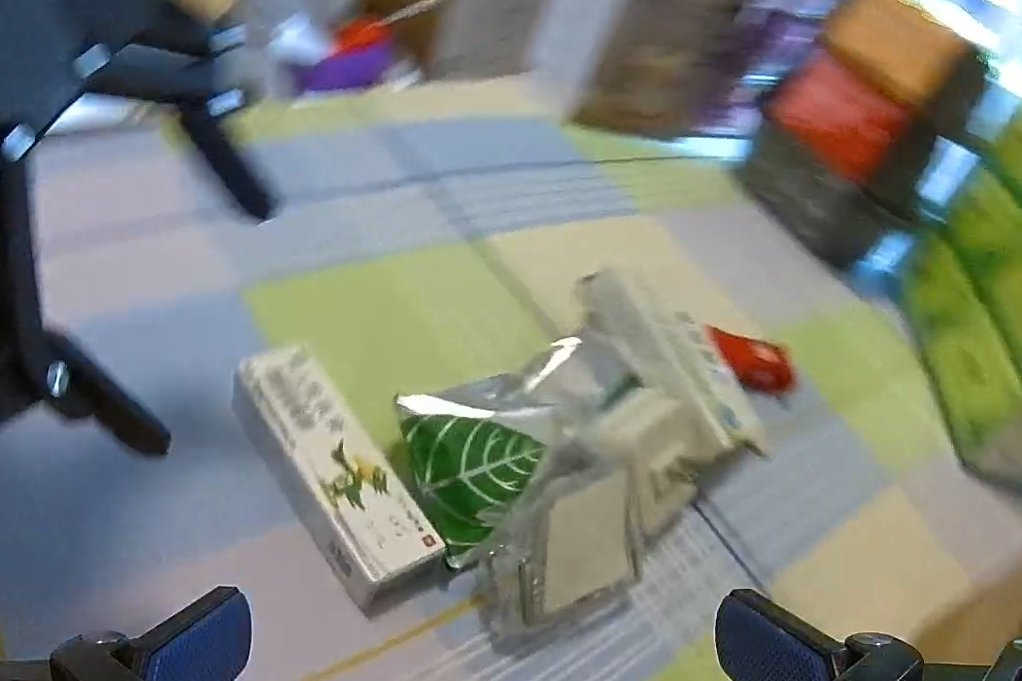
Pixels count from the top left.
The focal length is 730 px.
The true width of the box at (337, 478) is 43 millimeters.
